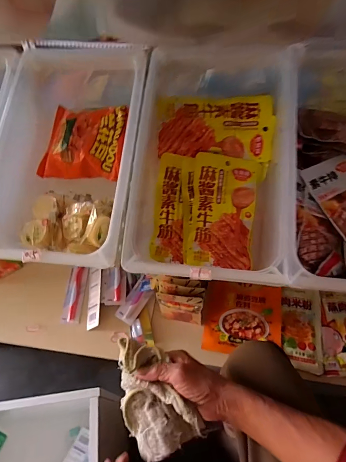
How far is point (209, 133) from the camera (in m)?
0.45
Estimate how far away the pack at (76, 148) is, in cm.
50.4
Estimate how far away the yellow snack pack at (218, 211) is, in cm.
44.8
